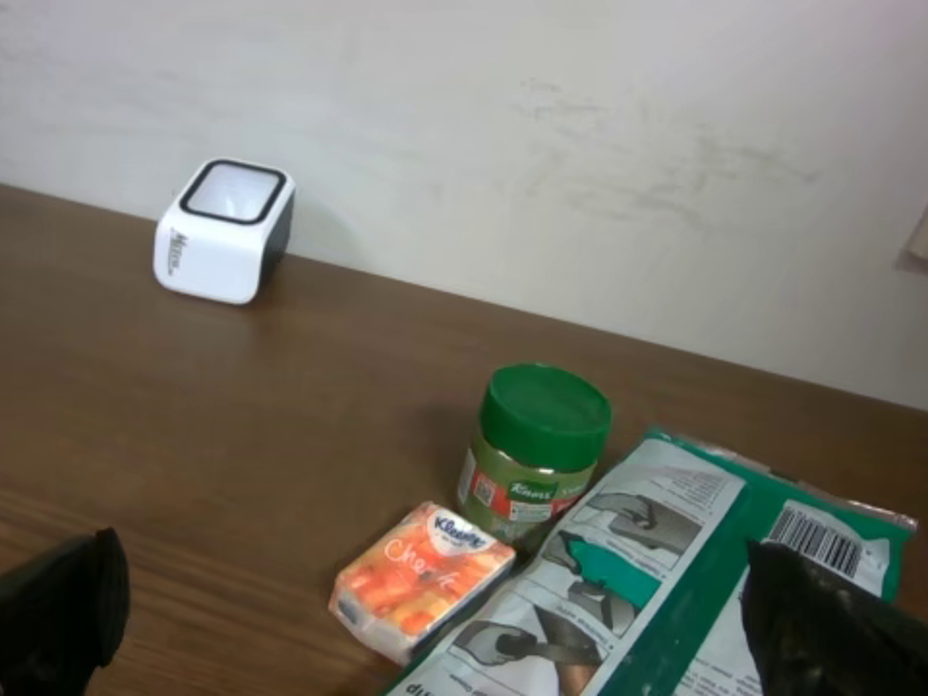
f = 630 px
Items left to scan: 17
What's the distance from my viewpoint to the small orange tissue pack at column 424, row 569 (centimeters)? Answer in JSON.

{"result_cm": 28.7}

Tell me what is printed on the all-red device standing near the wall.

The device near the wall is white with black parts rather than all red, and it has dark lettering on its side.

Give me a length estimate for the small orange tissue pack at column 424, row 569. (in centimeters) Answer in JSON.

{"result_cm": 7.8}

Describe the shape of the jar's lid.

Round and flat-topped

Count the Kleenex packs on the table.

Just one

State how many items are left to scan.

There are 17 items left to scan.

